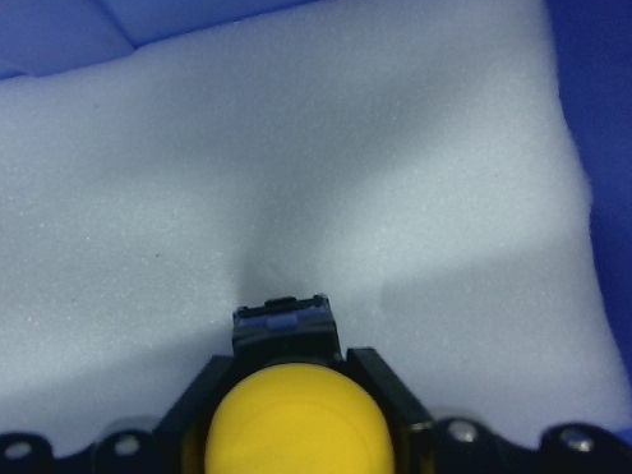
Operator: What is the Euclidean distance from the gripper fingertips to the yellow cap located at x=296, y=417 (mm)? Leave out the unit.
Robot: 36
